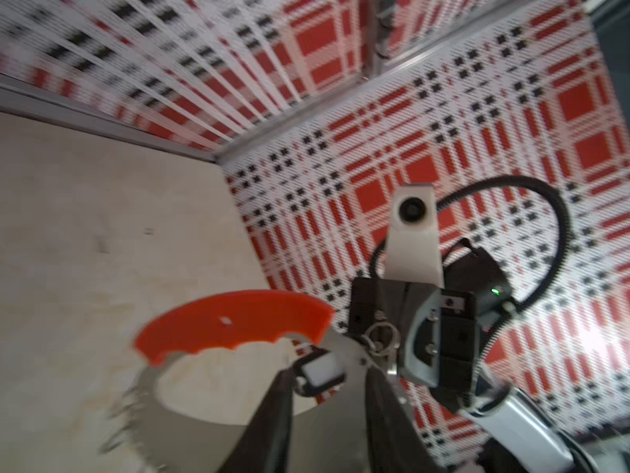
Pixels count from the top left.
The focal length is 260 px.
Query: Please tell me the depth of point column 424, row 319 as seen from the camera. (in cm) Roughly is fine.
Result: 18 centimeters
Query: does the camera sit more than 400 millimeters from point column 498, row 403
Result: nope
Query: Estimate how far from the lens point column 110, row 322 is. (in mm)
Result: 313 millimeters
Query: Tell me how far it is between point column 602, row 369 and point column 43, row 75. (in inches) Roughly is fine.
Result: 48 inches
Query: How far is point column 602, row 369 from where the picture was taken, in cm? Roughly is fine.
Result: 64 centimeters
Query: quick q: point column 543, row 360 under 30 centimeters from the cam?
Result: nope
